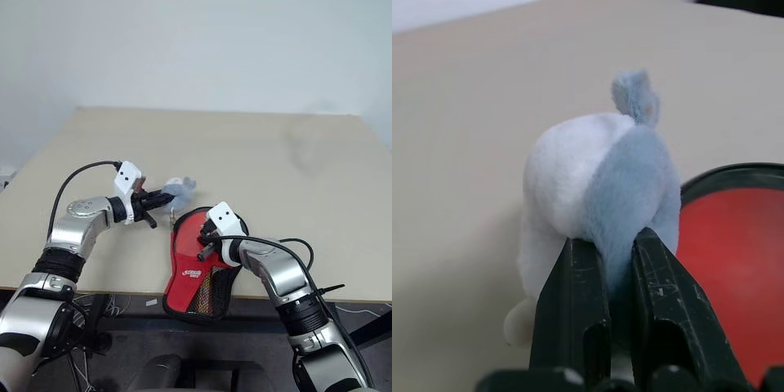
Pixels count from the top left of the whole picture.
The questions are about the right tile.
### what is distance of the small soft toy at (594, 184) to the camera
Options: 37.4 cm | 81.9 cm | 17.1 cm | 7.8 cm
7.8 cm

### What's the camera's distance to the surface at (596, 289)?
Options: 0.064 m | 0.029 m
0.064 m

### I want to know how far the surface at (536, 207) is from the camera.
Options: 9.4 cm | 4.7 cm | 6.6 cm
9.4 cm

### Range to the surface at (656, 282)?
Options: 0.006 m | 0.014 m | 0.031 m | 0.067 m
0.067 m

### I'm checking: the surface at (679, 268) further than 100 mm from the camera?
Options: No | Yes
No

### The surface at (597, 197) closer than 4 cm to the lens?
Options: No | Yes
No

